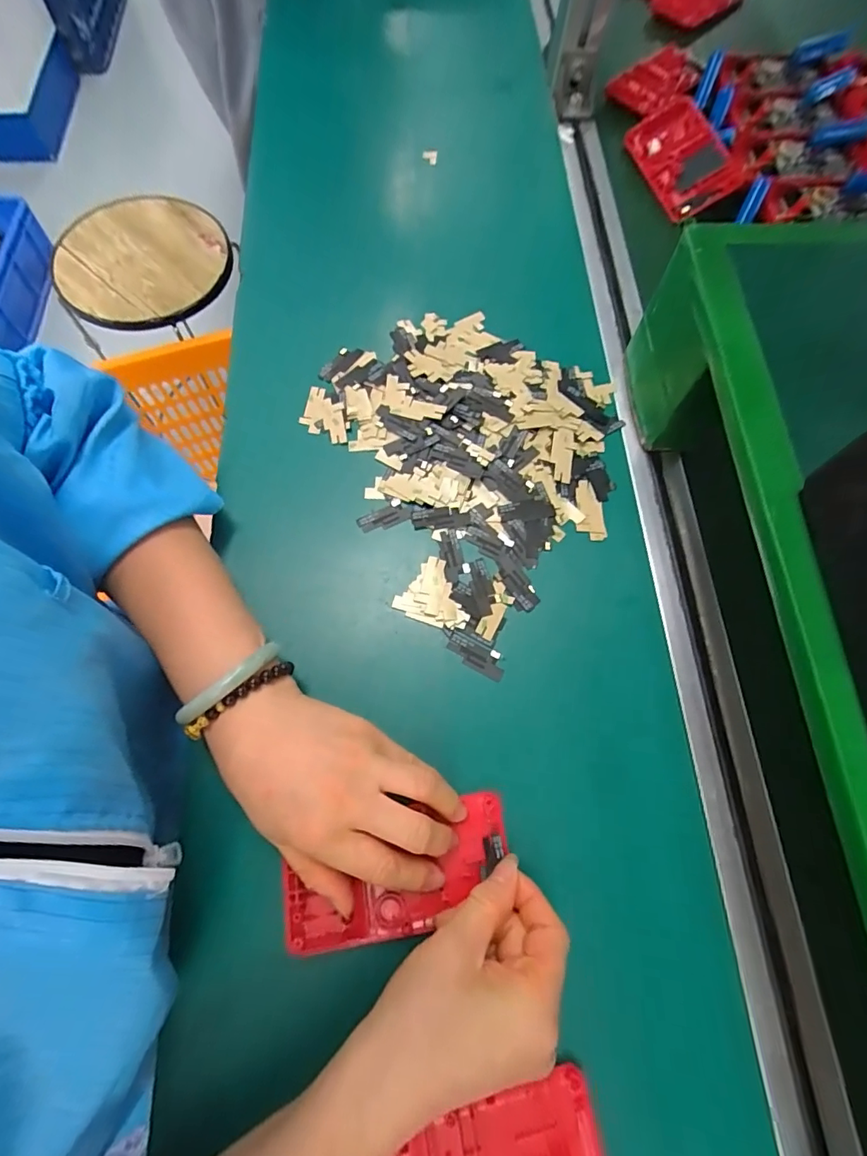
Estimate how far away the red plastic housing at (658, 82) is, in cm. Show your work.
Edges: (617, 105), (694, 60)
Actual size: about 9.4 cm
Size in the image = sqrt((694 - 617)^2 + (105 - 60)^2) = 89 px
Focal length: about 500 px
Depth = focal length * actual size / size in the image = 500 * 9.4 / 89 = 52.8 cm
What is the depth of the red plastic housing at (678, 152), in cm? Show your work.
Edges: (655, 113), (712, 206)
Actual size: about 10.2 cm
Size in the image = sqrt((712 - 655)^2 + (206 - 113)^2) = 109 px
Depth = focal length * actual size / size in the image = 500 * 10.2 / 109 = 46.8 cm
